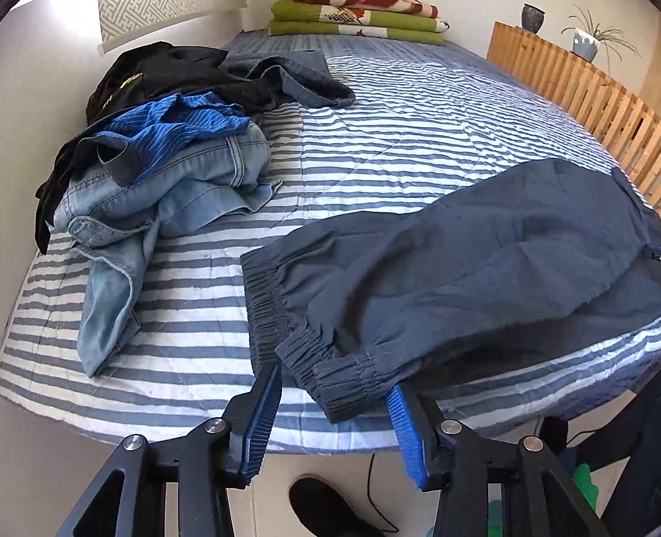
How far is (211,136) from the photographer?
0.206 meters

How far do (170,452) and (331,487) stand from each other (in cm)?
60.7

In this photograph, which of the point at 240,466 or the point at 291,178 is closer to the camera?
the point at 240,466

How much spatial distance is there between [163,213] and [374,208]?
0.655 feet

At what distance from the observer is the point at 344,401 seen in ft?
0.402

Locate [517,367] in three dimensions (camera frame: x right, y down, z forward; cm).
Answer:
(14.2, 7.2, 17.2)

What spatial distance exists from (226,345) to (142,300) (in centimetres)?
10.0

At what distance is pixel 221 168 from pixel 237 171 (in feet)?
0.052

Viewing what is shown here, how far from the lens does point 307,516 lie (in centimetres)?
40.6

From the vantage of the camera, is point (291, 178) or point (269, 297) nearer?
point (269, 297)

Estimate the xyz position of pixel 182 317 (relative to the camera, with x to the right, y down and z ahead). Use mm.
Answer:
(-121, 38, 208)

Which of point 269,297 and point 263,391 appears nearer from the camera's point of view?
point 263,391

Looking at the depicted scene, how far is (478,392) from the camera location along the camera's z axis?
0.164 meters

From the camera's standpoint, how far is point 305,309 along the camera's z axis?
18.9 cm

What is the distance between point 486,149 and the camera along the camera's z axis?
0.367m

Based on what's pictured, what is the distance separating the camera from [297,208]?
0.911 feet

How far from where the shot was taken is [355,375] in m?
0.124
